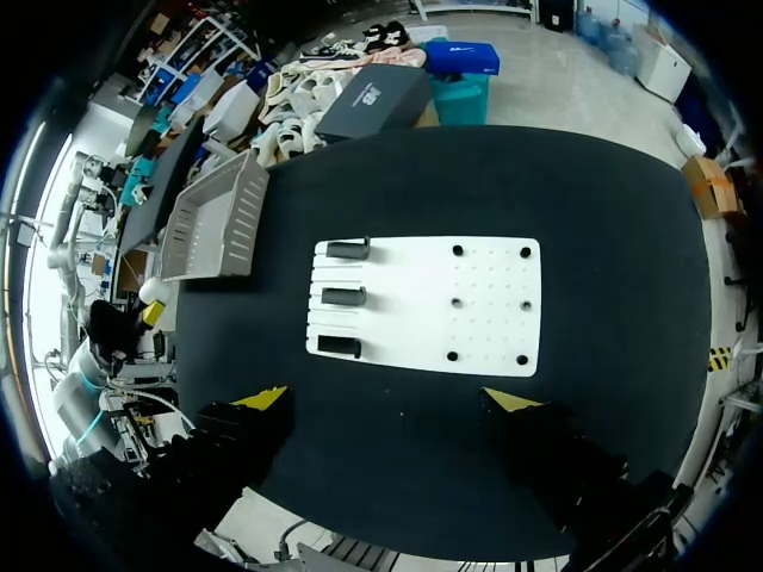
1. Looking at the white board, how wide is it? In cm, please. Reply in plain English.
The breadth of the white board is about 15.7 centimeters.
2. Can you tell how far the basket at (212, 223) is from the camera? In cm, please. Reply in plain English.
The basket at (212, 223) has a depth from the camera of 48.8 centimeters.
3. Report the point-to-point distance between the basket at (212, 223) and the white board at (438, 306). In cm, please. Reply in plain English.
The distance separating the basket at (212, 223) and the white board at (438, 306) is roughly 56.0 centimeters.
